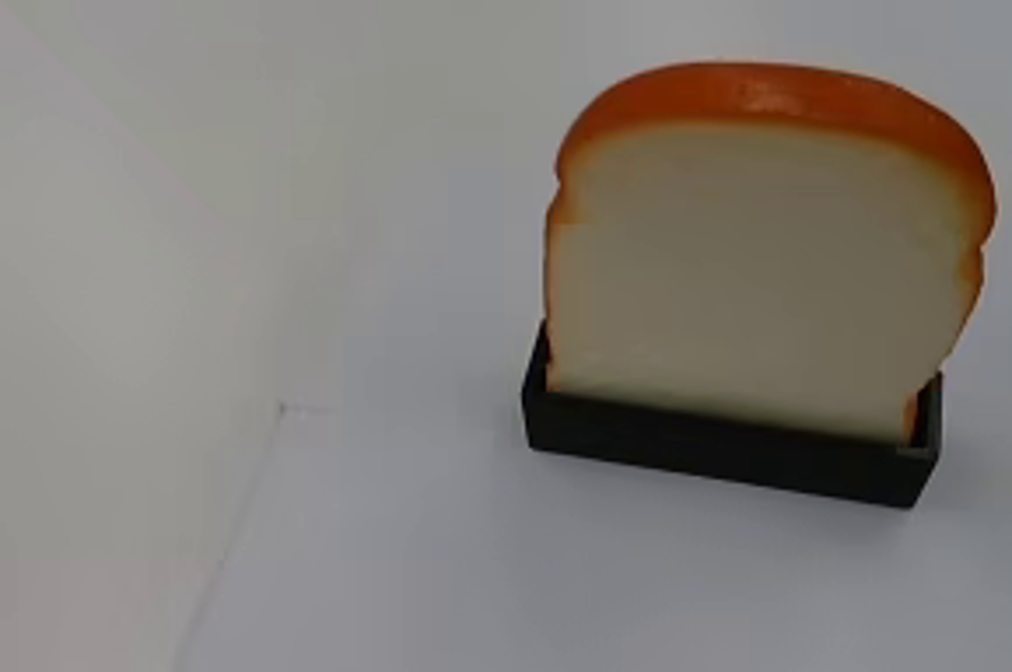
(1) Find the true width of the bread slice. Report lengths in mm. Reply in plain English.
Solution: Around 105 millimetres, I'd say.
